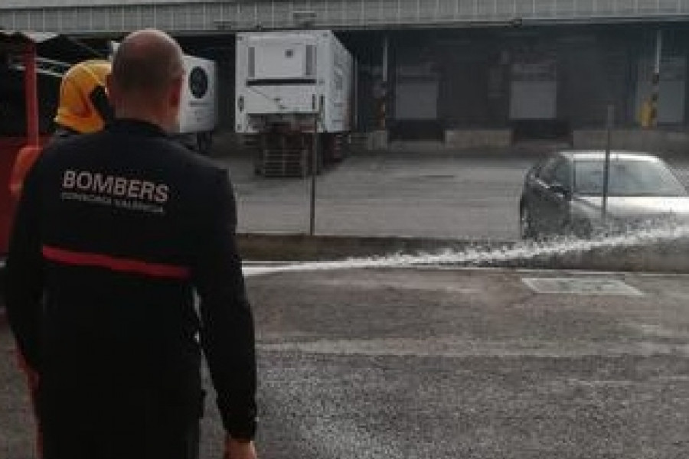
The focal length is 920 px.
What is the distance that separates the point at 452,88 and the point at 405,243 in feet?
83.4

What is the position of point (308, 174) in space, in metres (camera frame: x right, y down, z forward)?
(-0.99, -1.54, 25.59)

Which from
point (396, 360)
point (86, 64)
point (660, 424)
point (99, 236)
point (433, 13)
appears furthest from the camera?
point (433, 13)

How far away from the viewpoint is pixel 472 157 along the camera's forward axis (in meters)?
32.5

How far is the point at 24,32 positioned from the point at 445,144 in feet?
94.7

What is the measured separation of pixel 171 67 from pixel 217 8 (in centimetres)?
3364

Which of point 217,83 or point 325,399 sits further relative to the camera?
point 217,83

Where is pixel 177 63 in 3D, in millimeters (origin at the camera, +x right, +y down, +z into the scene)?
(-456, -456, 2533)

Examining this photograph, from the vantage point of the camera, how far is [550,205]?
12.5m

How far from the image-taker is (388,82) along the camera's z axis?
36125mm

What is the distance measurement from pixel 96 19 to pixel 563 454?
33880mm

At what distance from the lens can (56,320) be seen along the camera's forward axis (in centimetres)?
255

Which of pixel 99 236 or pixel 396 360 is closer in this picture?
pixel 99 236

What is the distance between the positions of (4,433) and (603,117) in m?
33.4

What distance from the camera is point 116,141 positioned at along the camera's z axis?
251 centimetres

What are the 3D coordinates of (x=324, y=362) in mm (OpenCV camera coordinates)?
(-144, 948, 6559)

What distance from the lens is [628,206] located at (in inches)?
450

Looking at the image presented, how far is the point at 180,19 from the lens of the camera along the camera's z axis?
35.2 meters

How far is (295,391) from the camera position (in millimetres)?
5914

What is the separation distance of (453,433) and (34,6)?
115 ft

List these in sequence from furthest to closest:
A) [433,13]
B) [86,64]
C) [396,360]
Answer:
1. [433,13]
2. [396,360]
3. [86,64]

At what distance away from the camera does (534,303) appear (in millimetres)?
8688

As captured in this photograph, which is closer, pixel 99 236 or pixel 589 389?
pixel 99 236
